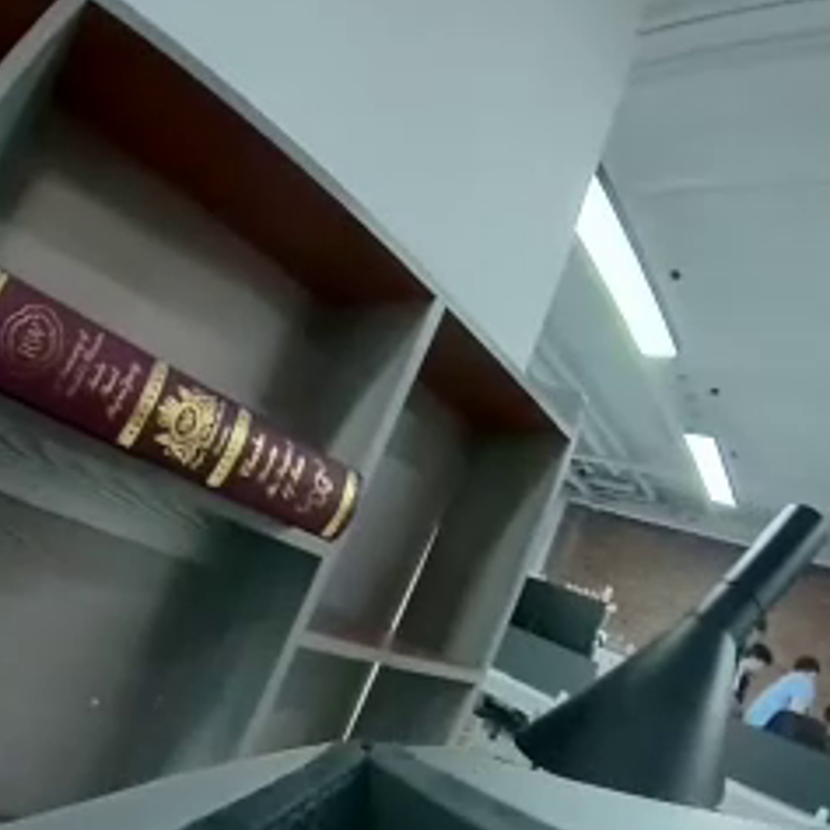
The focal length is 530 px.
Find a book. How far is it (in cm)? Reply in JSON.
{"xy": [15, 334], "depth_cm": 18.0}
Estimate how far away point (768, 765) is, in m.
1.596
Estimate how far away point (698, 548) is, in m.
3.954
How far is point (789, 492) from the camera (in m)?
3.470
